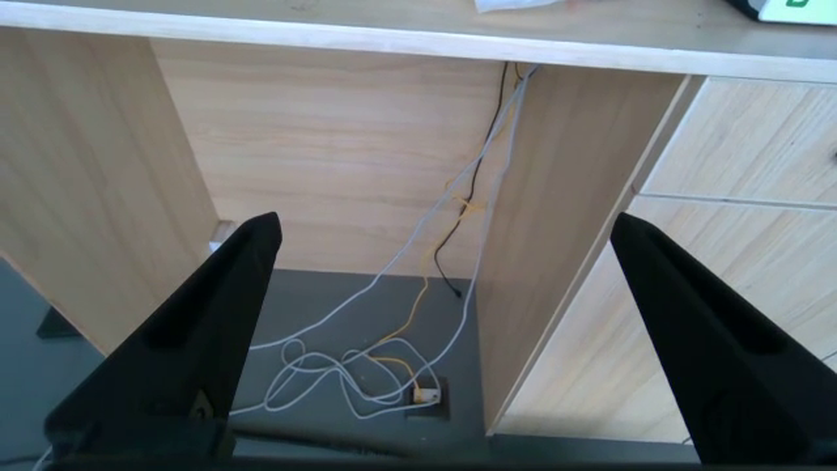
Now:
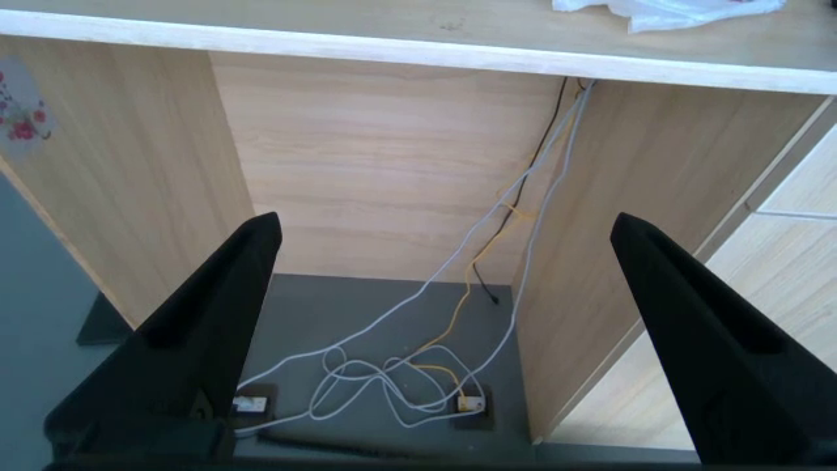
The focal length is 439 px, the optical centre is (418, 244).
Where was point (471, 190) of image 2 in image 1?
[424, 182]
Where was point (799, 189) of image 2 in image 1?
[674, 170]
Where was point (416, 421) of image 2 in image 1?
[371, 413]
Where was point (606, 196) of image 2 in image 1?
[539, 186]
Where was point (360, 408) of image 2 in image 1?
[315, 400]
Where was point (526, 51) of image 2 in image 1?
[366, 29]
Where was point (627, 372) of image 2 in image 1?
[555, 363]
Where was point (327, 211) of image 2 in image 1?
[285, 204]
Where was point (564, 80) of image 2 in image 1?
[504, 69]
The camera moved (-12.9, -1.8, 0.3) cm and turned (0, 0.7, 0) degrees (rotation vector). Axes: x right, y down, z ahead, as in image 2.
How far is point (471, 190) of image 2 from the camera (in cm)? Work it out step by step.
Match in image 1: (424, 182)
Lens distortion: small
With the camera's turn undone = (424, 182) rotated by (0, -0.7, 0) degrees = (419, 182)
Parallax in x = 419 - 471 = -52 px
Pixels from centre = 419 - 418 = 1 px
Depth = (focal length * move right - pixels from centre * move ahead) / parallax = (439 * (-12.9) - 1 * 0.3) / (-52) = (-5663.1 - 0.3) / (-52) = -5663.4 / (-52) = 108.9 cm
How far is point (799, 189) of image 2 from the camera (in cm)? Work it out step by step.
Match in image 1: (674, 170)
Lens distortion: small
With the camera's turn undone = (674, 170) rotated by (0, -0.7, 0) degrees = (667, 171)
Parallax in x = 667 - 799 = -132 px
Pixels from centre = 667 - 418 = 249 px
Depth = (focal length * move right - pixels from centre * move ahead) / parallax = (439 * (-12.9) - 249 * 0.3) / (-132) = (-5663.1 - 74.7) / (-132) = -5737.8 / (-132) = 43.5 cm
